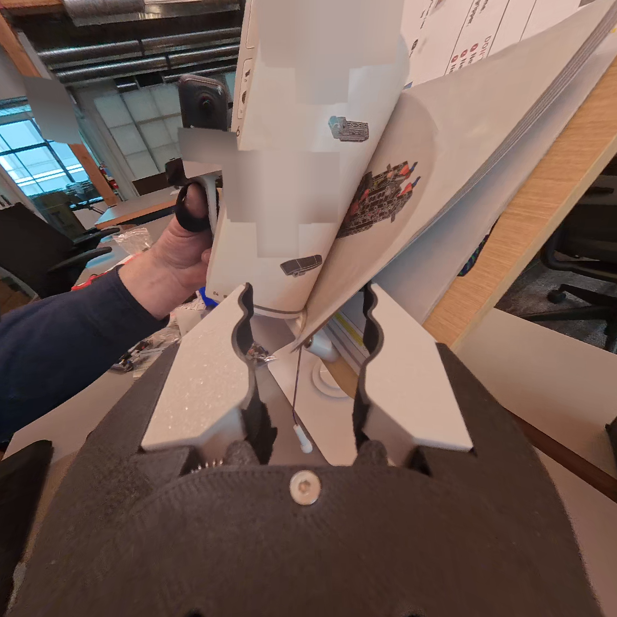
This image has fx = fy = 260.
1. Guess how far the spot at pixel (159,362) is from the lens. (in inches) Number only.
3.2
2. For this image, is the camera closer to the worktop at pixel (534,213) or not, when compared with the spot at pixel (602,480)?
yes
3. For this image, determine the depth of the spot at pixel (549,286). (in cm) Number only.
138.8
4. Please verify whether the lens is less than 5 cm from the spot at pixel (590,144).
no
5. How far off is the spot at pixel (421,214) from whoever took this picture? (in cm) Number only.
12.3
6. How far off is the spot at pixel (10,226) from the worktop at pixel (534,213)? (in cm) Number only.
204.1
